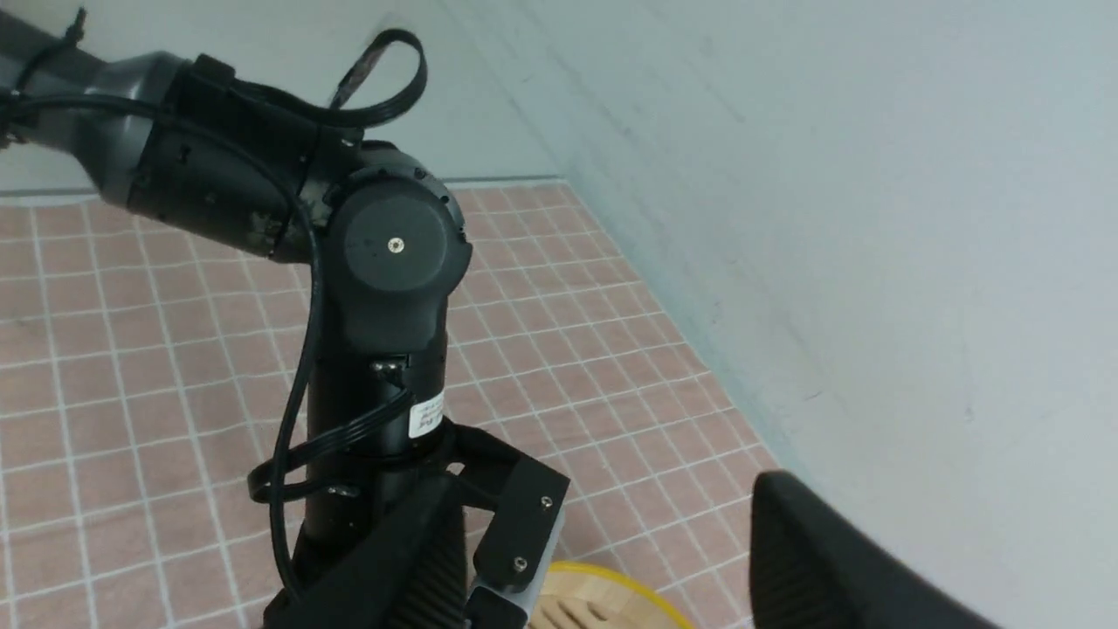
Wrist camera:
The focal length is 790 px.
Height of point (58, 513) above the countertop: 0.0 cm
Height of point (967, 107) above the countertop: 37.6 cm
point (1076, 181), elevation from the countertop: 37.9 cm
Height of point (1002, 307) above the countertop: 27.8 cm
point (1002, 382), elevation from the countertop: 23.4 cm
